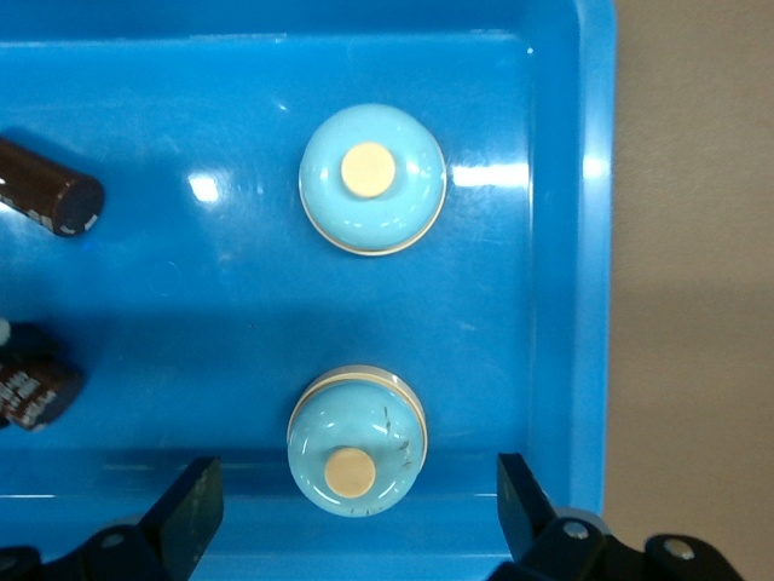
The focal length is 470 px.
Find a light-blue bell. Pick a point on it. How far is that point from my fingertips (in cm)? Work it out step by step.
Where the fingertips would meet: at (359, 462), depth ~ 16.4 cm
Light-blue bell: at (356, 443), depth ~ 18.5 cm
Ahead = object depth - fingertip depth = 18.5 - 16.4 = 2.1 cm
Right of the fingertips ~ -0.3 cm
Down from the fingertips ~ 0.0 cm
Straight-line distance = sqrt(ahead**2 + right**2 + down**2) = sqrt(2.1**2 + (-0.3)**2 + 0.0**2) = 2.1 cm
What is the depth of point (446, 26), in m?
0.202
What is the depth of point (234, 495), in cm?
22.9
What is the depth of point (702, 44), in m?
0.209
